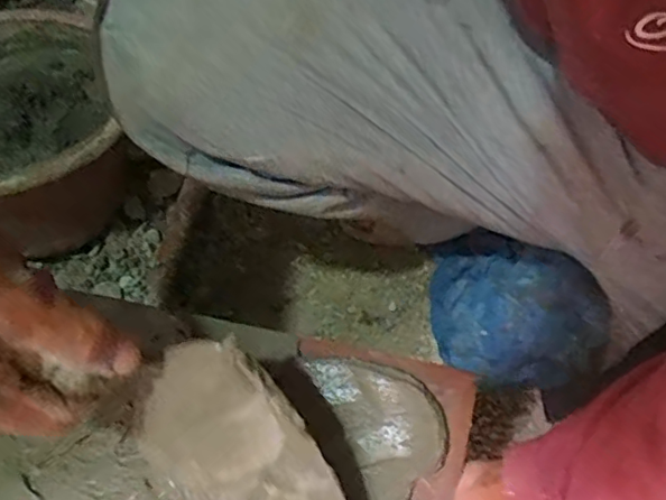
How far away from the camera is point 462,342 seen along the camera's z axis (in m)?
0.579

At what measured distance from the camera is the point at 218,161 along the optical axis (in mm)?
383

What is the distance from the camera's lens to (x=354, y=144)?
37.6 centimetres

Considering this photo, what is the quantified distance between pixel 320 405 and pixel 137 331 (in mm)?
125

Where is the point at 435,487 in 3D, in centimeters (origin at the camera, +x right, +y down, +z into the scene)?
(5.4, 12.4, 33.6)

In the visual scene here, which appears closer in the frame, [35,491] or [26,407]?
[26,407]

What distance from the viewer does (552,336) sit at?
58.5cm

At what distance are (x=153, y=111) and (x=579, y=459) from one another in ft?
0.906

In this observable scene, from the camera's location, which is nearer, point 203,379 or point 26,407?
point 26,407

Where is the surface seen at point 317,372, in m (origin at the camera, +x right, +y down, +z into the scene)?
(-0.009, 0.071, 0.369)

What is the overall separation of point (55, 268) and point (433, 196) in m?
0.429

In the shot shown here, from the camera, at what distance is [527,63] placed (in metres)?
0.392

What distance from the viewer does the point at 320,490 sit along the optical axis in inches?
11.97

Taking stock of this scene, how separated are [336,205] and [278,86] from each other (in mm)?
111

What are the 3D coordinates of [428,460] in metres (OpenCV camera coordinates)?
(0.050, 0.111, 0.338)

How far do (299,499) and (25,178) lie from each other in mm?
360

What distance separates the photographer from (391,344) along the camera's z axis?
62.1cm

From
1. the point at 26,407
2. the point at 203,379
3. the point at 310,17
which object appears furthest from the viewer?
the point at 310,17

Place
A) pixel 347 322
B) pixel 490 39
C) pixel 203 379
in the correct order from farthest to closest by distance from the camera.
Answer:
pixel 347 322
pixel 490 39
pixel 203 379

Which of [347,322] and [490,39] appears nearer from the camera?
[490,39]

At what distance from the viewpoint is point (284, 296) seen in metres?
0.663

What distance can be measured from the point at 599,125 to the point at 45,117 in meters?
0.505

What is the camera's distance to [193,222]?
674mm
